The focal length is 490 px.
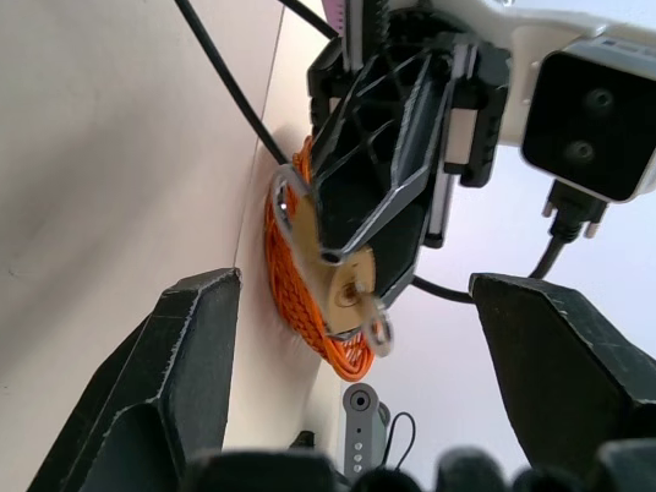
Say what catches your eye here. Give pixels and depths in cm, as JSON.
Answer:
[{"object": "padlock", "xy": [344, 288], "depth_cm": 11.3}]

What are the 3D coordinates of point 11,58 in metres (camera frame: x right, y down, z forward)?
(-0.119, -0.071, 0.183)

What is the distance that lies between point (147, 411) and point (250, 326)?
0.330 m

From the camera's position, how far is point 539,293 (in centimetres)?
7.9

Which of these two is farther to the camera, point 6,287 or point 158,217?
point 158,217

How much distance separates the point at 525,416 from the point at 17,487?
0.182 metres

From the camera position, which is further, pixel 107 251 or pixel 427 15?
pixel 107 251

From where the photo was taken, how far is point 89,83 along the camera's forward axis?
0.225 meters

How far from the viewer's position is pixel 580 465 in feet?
0.217

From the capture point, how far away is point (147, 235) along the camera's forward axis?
26.0 cm

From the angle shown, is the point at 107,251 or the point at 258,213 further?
the point at 258,213

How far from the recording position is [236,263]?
0.368m

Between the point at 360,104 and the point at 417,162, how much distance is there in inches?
0.79

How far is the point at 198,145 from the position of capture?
1.060ft

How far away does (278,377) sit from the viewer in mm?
446

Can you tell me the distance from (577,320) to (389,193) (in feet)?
0.150

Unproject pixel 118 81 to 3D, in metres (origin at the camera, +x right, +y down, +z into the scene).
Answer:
(-0.105, -0.083, 0.245)

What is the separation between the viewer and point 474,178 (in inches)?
6.36
